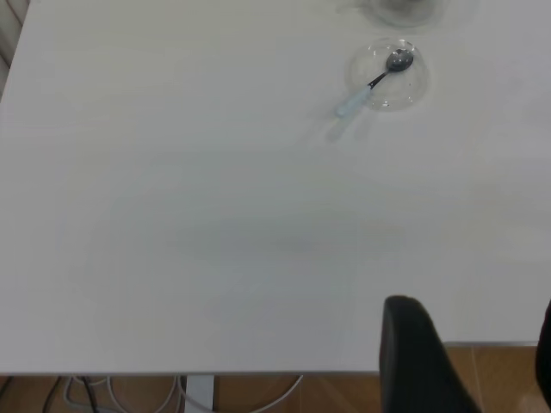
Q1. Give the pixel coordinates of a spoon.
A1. (371, 85)

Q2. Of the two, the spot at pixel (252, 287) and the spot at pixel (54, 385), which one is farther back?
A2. The spot at pixel (54, 385).

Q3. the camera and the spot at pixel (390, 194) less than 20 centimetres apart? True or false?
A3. False.

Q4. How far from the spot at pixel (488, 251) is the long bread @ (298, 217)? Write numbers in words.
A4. Not in frame.

